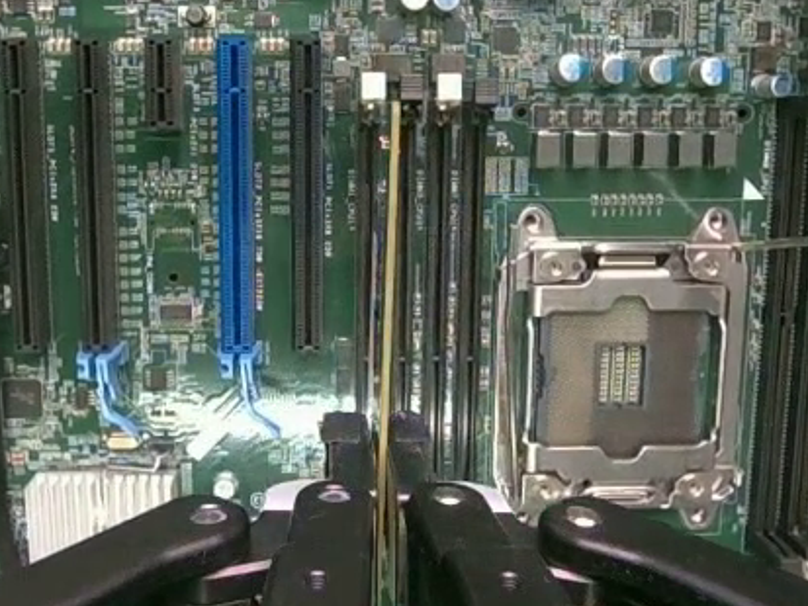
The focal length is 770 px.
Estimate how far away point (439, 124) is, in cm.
22.4
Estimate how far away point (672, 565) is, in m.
0.09
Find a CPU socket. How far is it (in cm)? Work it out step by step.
Pixel: (621, 333)
Edge pixels: (496, 358), (742, 369)
Size in the image = √((742 - 496)² + (369 - 358)²) = 246 px
Physical size ≈ 7.7 cm
Depth = focal length × physical size / size in the image = 770 × 7.7 / 246 = 24.1 cm
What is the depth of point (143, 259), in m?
0.23
